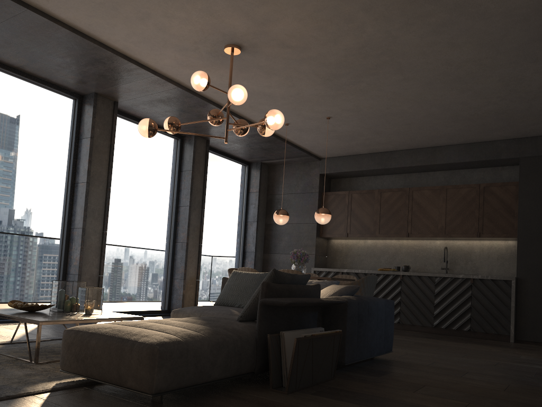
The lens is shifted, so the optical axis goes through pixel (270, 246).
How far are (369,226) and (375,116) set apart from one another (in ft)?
7.89

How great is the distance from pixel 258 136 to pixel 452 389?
5.36 m

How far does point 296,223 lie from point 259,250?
3.10ft

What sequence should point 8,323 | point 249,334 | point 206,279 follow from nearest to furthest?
1. point 249,334
2. point 8,323
3. point 206,279

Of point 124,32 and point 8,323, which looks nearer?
point 124,32

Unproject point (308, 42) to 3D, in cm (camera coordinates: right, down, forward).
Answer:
(37, -202, 462)

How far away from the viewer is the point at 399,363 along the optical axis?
4.32 meters

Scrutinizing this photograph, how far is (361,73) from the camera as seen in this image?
523 centimetres

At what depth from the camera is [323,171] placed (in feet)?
29.2

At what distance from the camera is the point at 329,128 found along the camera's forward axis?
7.18 metres

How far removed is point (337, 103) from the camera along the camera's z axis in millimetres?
6139

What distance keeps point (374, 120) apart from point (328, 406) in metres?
4.99

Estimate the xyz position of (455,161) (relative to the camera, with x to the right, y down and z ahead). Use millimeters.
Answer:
(2980, -1372, 7552)

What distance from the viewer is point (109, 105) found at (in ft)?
21.0

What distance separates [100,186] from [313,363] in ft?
14.3

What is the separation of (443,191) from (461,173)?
1.79ft

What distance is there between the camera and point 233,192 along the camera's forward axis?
9083mm

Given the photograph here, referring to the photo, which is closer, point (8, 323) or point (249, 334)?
point (249, 334)

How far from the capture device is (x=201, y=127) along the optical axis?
7.36m

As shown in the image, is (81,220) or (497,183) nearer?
(81,220)

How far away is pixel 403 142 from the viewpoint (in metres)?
7.64

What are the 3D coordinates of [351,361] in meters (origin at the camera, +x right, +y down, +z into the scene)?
(0.65, 0.93, 3.78)

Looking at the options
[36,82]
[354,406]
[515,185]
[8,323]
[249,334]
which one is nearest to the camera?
[354,406]
